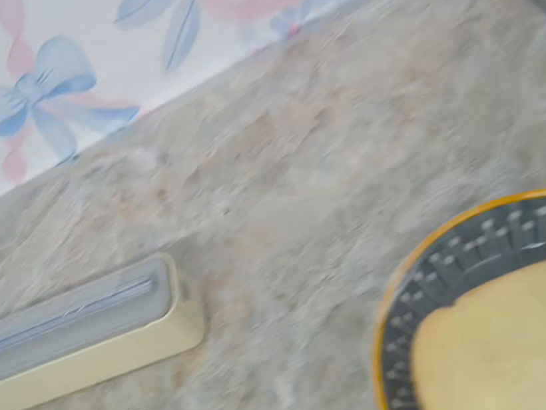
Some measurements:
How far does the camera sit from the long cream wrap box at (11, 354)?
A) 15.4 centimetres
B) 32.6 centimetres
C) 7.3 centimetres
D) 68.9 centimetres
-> B
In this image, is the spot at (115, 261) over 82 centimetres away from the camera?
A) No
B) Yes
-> A
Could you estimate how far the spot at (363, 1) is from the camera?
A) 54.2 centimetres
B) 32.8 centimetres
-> A
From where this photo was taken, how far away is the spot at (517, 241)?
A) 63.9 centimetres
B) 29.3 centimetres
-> B
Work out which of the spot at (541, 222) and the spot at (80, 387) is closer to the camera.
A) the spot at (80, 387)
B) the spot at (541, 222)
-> B
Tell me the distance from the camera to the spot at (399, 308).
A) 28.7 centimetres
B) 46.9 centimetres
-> A
